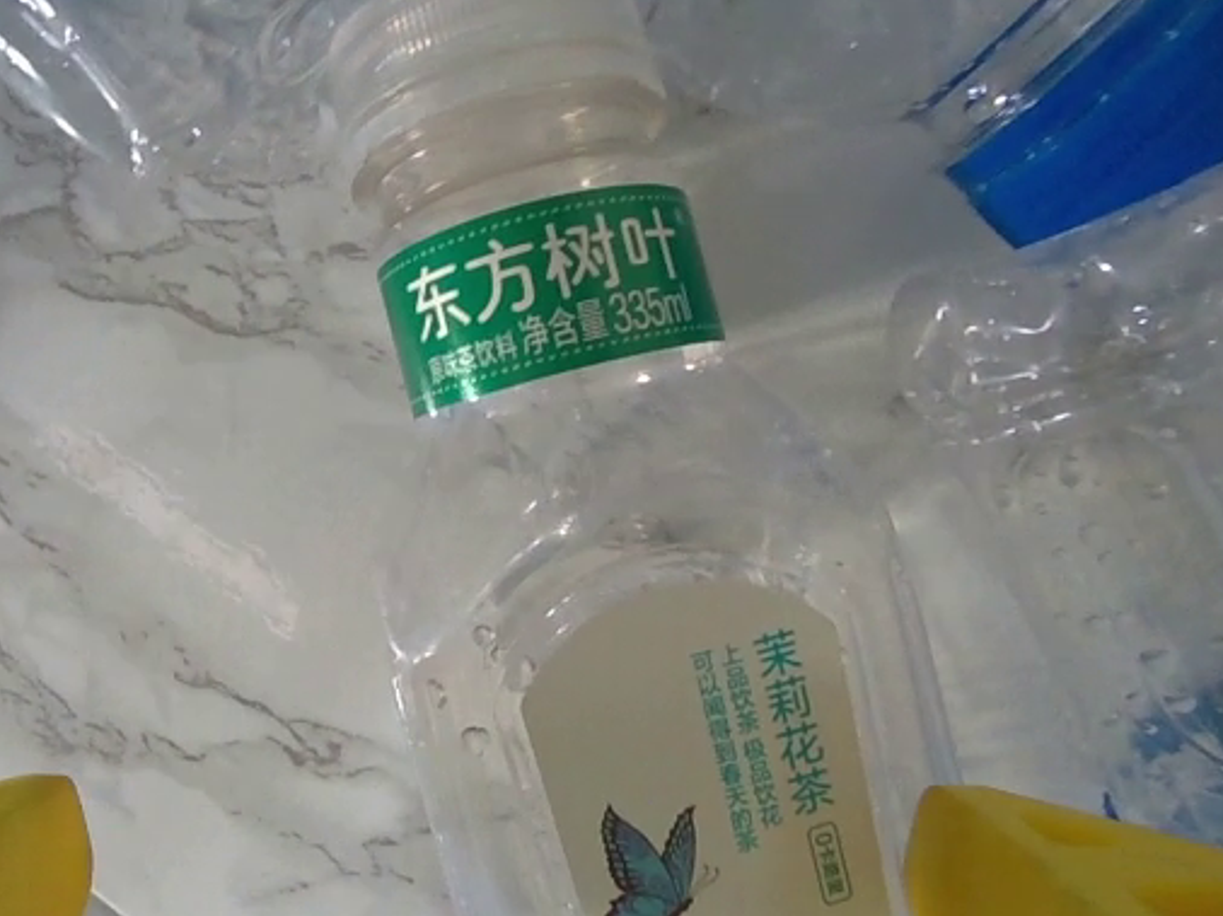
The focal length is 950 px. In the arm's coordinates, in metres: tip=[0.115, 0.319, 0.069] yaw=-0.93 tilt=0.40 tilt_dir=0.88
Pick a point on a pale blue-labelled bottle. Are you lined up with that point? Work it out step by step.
Pale blue-labelled bottle: at (1086, 373)
Spot straight below the gripper: (536, 675)
Gap right in the image ≈ 0.082 m
Gap up in the image ≈ 0.048 m
Image right, in the arm's axes = (cos(yaw), sin(yaw)) = (cos(-0.93), sin(-0.93)) = (0.598, -0.802)
Image up, in the arm's axes = (-sin(yaw), cos(yaw)) = (0.802, 0.598)
Move = gap right × image right + gap up × image up = 0.082 × (0.598, -0.802) + 0.048 × (0.802, 0.598) = (0.088, -0.037) m
New position = tip + move = (0.115, 0.319) + (0.088, -0.037) = (0.203, 0.282) m
Length of the move = √(0.088² + (-0.037)²) = 0.095 m
Lined up (within 0.02 m)? 0.095 ≥ 0.02, so no
